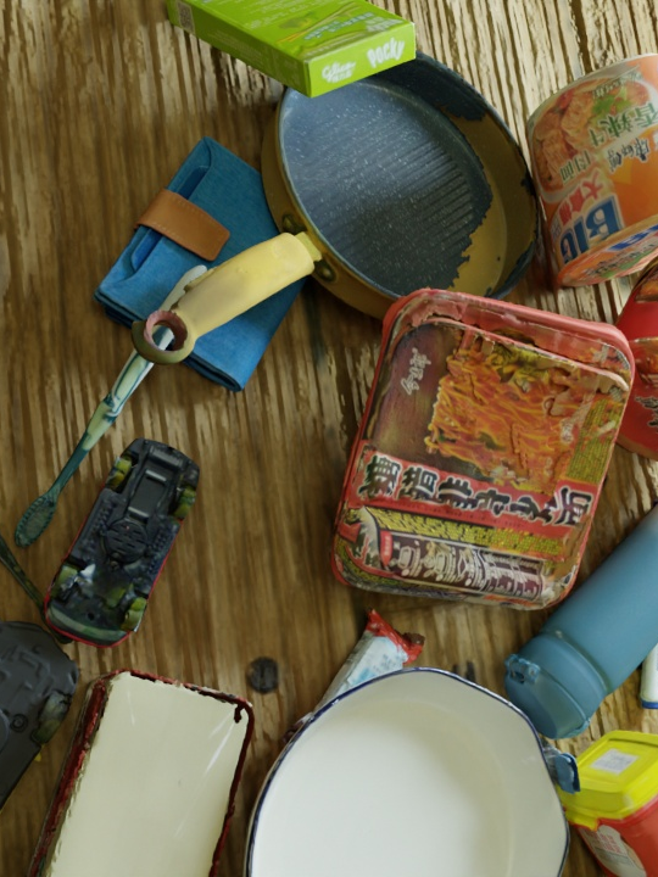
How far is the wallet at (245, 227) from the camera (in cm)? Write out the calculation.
Edges: (231, 151), (123, 325)
Physical size ≈ 12.8 cm
Size in pixels = sqrt((231 - 123)^2 + (325 - 151)^2) = 205 px
Focal length ≈ 1120 px
Distance from the camera = focal length * physical size / size in pixels = 1120 * 12.8 / 205 = 69.9 cm
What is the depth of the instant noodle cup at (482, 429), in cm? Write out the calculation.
Edges: (518, 307), (443, 599)
Physical size ≈ 18.6 cm
Size in pixels = sqrt((518 - 443)^2 + (599 - 307)^2) = 301 px
Distance from the camera = focal length * physical size / size in pixels = 1120 * 18.6 / 301 = 69.2 cm
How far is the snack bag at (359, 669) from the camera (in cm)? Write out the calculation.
Edges: (374, 610), (288, 739)
Physical size ≈ 9.3 cm
Size in pixels = sqrt((374 - 288)^2 + (739 - 610)^2) = 155 px
Distance from the camera = focal length * physical size / size in pixels = 1120 * 9.3 / 155 = 67.2 cm
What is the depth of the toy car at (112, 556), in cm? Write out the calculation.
Edges: (173, 447), (78, 641)
Physical size ≈ 12.1 cm
Size in pixels = sqrt((173 - 78)^2 + (641 - 447)^2) = 216 px
Distance from the camera = focal length * physical size / size in pixels = 1120 * 12.1 / 216 = 62.7 cm
